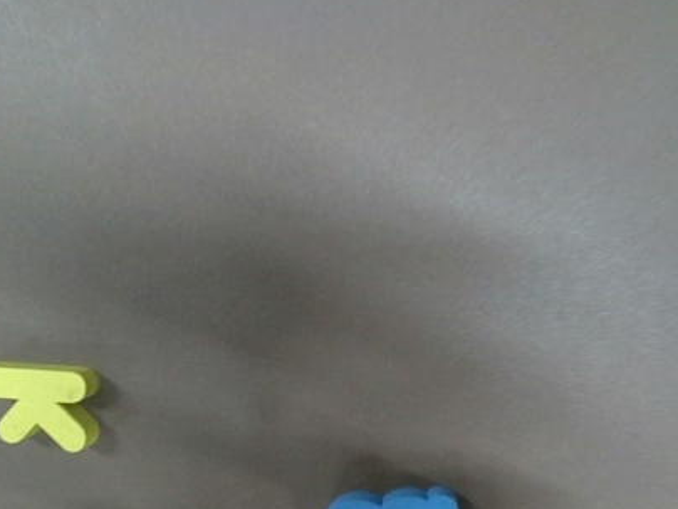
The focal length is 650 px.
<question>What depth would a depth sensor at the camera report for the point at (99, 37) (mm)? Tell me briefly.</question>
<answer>About 182 millimeters from the camera.</answer>
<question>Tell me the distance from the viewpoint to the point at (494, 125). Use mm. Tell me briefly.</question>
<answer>Somewhere near 171 millimeters.</answer>
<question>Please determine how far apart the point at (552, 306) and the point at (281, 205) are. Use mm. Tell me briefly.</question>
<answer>approx 77 millimeters</answer>
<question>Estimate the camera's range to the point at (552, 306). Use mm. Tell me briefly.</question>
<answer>Roughly 169 millimeters from the viewpoint.</answer>
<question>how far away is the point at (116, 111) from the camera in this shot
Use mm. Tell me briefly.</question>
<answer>Roughly 181 millimeters from the viewpoint.</answer>
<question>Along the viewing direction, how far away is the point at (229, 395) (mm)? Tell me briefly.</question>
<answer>Approximately 177 millimeters.</answer>
